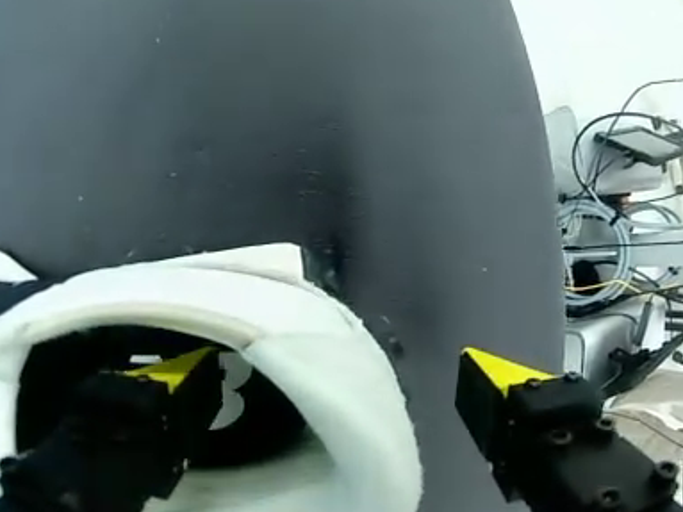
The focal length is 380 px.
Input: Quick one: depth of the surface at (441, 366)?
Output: About 18.4 cm from the camera.
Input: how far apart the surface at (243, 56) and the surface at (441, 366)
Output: It comes to 18.5 cm.
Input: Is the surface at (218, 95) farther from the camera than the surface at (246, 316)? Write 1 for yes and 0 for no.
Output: 1
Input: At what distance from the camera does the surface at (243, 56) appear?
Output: I'd say 16.1 cm.
